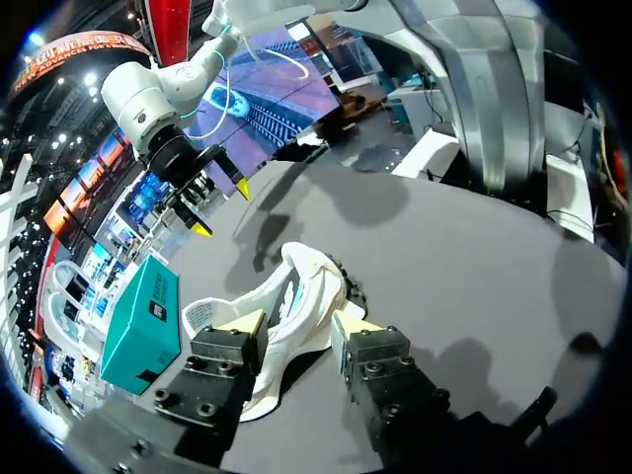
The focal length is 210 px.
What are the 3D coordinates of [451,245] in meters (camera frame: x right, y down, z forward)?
(0.190, 0.014, 0.228)

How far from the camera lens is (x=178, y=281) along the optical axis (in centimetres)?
62.3

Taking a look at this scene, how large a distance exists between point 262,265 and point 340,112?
3.481 m

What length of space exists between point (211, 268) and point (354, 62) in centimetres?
539.8

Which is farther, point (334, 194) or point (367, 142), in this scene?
point (367, 142)

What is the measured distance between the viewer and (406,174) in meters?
0.706

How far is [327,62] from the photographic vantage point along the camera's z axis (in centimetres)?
383.6

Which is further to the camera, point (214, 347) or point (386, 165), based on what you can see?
point (386, 165)

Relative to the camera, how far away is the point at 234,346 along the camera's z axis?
3.24 inches

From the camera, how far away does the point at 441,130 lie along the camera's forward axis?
2.424 ft

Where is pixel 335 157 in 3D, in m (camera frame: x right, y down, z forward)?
(0.347, -0.971, 2.483)

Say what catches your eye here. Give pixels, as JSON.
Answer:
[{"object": "sneaker", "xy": [295, 302]}]

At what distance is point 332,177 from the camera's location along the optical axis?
0.516 m

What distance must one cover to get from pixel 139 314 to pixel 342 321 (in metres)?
0.482

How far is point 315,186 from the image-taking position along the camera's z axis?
1.738 ft

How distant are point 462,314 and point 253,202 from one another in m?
0.664

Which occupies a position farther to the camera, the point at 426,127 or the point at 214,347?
the point at 426,127

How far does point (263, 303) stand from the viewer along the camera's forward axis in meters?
0.242
